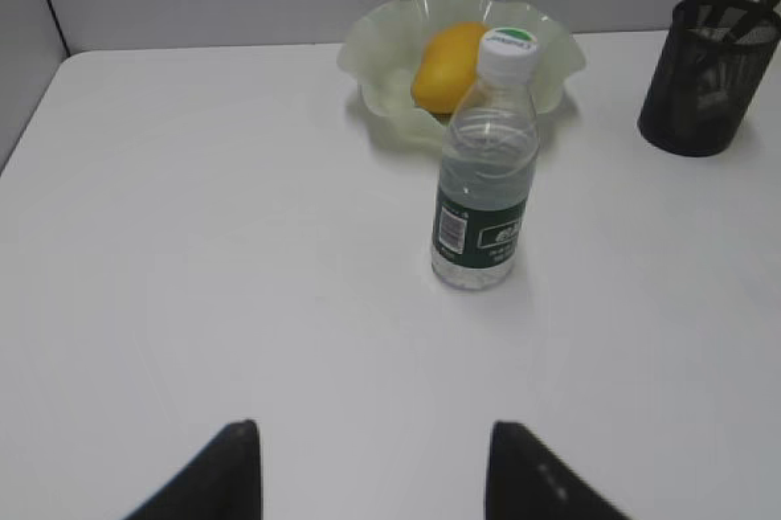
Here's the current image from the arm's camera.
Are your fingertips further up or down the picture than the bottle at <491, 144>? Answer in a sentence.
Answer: The fingertips are further down in the picture.
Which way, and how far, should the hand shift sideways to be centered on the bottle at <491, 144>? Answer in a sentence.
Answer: The lateral move that lines the hand up with the bottle at <491, 144> is 7.2 cm right.
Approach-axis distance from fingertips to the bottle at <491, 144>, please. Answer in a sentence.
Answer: In the gripper's forward direction, the gap from the tips to the bottle at <491, 144> measures 28.1 cm.
